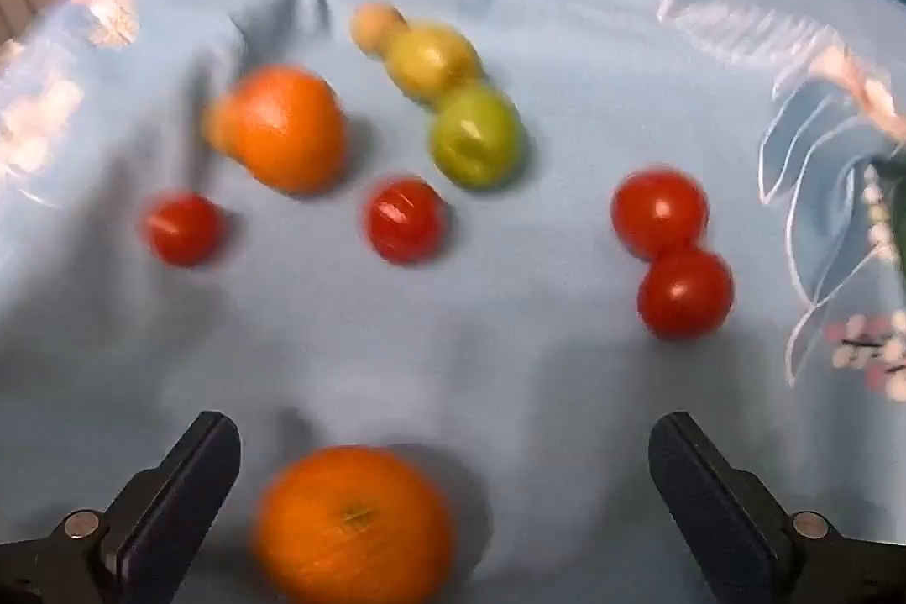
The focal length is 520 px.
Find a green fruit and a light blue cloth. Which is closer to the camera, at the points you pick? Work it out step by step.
Green fruit: at (478, 139), depth ≈ 16.4 cm
Light blue cloth: at (16, 354), depth ≈ 12.8 cm
Depths: 12.8 < 16.4
Closer: light blue cloth
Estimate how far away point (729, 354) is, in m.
0.137
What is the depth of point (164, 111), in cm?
18.6
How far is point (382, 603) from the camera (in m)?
0.085
